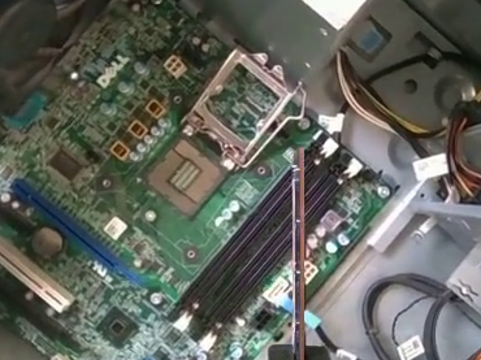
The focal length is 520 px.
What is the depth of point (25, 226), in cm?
34.7
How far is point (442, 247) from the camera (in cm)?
37.0
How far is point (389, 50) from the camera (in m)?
0.364
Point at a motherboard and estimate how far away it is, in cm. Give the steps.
Pixel: (120, 226)
Opposite edges: (32, 344), (277, 70)
Size in pixels = √((277 − 32)² + (344 − 70)²) = 368 px
Physical size ≈ 24.9 cm
Depth = focal length × physical size ÷ size in pixels = 520 × 24.9 ÷ 368 = 35.2 cm
